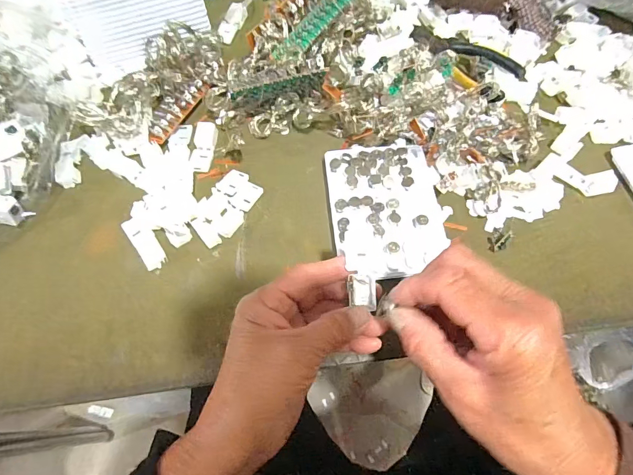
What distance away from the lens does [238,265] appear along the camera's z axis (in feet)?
1.10

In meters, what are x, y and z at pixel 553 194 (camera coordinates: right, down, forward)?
(0.222, -0.040, 0.357)

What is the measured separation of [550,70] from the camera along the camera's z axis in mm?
420

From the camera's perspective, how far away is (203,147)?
1.253 ft

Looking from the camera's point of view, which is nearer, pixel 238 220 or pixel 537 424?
pixel 537 424

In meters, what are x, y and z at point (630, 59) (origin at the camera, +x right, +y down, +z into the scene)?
(0.349, -0.198, 0.422)

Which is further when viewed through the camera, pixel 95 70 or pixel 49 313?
pixel 95 70

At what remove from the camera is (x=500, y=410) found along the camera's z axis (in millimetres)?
186

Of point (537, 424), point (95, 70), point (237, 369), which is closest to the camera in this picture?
point (537, 424)

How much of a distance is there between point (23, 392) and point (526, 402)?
34.3 centimetres

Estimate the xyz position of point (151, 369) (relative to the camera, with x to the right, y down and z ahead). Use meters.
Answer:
(-0.127, 0.102, 0.302)

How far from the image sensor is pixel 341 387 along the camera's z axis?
964 mm

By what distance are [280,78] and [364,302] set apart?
23.2cm

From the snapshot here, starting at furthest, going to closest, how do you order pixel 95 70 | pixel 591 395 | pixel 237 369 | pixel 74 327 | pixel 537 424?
pixel 591 395
pixel 95 70
pixel 74 327
pixel 237 369
pixel 537 424

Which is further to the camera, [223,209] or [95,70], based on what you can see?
[95,70]

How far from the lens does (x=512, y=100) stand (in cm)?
41.6

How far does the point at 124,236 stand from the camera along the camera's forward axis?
34.6 centimetres

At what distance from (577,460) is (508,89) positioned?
368 mm

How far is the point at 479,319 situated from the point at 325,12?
353 millimetres

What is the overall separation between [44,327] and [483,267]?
1.088 feet

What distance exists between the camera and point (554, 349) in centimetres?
17.9

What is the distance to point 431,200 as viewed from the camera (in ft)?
1.15

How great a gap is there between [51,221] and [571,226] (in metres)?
0.48
